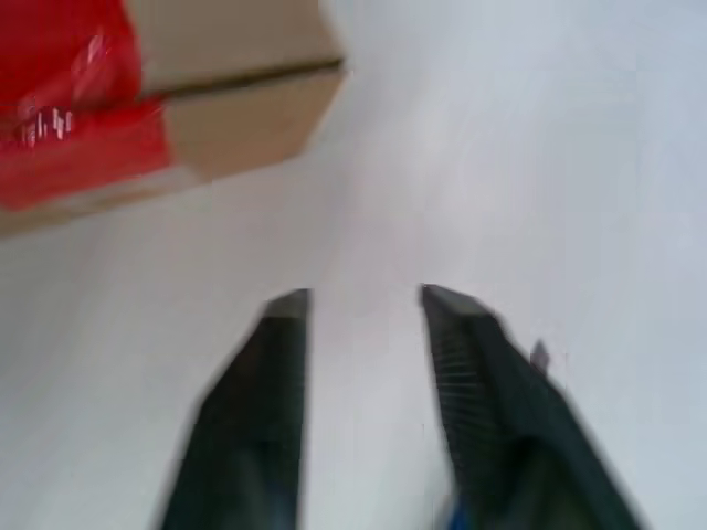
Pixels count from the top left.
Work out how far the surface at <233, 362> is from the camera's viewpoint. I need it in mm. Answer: ~70 millimeters.
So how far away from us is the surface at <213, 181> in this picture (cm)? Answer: ~16.2 centimeters.
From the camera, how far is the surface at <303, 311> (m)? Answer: ~0.084 meters.
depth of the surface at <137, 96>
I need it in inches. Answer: ~4.0 inches.
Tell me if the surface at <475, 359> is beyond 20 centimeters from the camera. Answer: No.
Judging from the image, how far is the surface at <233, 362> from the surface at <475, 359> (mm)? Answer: ~39 millimeters.
